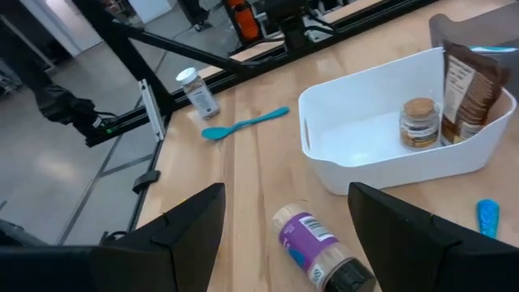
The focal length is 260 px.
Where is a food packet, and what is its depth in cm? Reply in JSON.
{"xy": [476, 77], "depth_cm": 23.1}
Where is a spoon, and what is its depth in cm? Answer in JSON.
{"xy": [215, 133], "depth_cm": 51.6}
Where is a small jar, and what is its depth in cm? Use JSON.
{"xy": [420, 112], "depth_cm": 28.7}
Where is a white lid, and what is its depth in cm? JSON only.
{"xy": [186, 76], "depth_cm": 52.1}
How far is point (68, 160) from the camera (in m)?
2.89
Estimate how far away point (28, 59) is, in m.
0.61
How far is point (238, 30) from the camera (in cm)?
253.1
